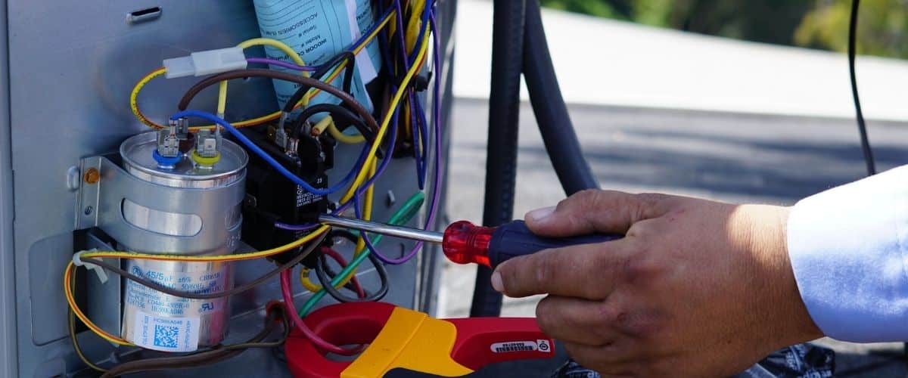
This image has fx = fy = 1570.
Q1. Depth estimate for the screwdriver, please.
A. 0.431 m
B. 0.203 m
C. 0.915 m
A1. C. 0.915 m

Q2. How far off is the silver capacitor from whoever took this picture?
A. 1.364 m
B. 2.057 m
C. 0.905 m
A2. C. 0.905 m

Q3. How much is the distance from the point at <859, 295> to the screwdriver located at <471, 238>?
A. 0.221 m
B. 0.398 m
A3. A. 0.221 m

